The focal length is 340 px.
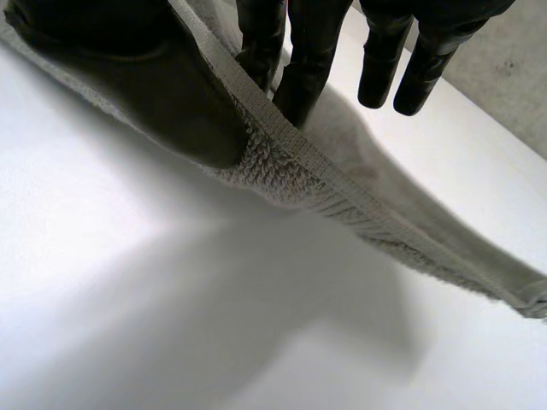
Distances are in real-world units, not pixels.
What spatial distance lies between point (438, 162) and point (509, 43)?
30.6 centimetres

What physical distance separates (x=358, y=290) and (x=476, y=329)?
12.2 cm

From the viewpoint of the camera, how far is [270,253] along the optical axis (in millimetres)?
253

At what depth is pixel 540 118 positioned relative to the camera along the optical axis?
1.814 ft

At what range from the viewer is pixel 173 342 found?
204 millimetres

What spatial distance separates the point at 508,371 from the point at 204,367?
0.259m

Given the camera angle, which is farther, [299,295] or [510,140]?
[510,140]

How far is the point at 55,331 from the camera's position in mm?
186

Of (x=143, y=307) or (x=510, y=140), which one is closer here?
(x=143, y=307)

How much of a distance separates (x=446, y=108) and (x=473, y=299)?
348 millimetres

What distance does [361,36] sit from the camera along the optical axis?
59.9 cm

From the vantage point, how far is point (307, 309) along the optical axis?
0.244m

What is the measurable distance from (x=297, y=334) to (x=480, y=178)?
36.3 centimetres

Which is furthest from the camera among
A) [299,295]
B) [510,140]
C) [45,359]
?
[510,140]

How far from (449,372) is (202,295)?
0.667 feet

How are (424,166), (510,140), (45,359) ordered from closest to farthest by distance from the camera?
(45,359)
(424,166)
(510,140)

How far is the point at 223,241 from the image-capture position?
0.804 feet

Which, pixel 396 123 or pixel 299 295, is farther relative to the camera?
pixel 396 123

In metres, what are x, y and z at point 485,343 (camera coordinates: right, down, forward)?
(0.187, 0.123, 0.289)

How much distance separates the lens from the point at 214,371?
8.00 inches

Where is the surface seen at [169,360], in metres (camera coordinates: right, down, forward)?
(-0.060, 0.094, 0.198)

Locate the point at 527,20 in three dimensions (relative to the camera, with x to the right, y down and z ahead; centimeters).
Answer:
(40.4, -28.7, 52.5)

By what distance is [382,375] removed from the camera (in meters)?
0.239
